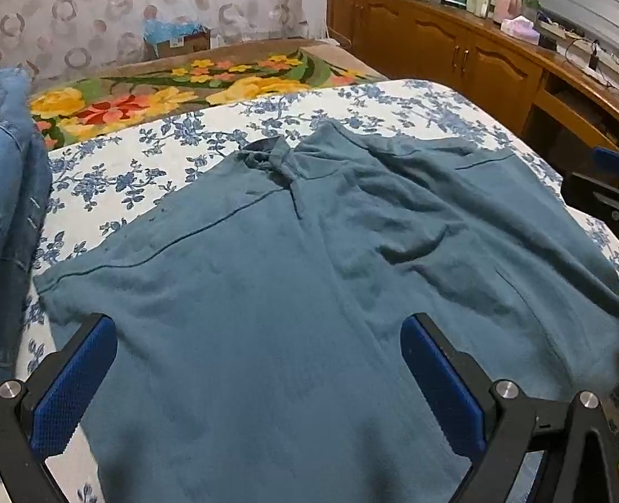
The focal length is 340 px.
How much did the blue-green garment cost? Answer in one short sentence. The photo can't tell me what the garment cost.
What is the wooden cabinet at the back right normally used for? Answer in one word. Storage
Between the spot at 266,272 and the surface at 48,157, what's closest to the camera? The spot at 266,272
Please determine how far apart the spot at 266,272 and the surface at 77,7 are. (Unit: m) 2.11 m
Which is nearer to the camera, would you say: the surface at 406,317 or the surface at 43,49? The surface at 406,317
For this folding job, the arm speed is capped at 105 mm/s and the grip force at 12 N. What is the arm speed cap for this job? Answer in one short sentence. The arm speed is capped at 105 mm/s.
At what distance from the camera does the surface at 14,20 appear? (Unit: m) 1.03 m
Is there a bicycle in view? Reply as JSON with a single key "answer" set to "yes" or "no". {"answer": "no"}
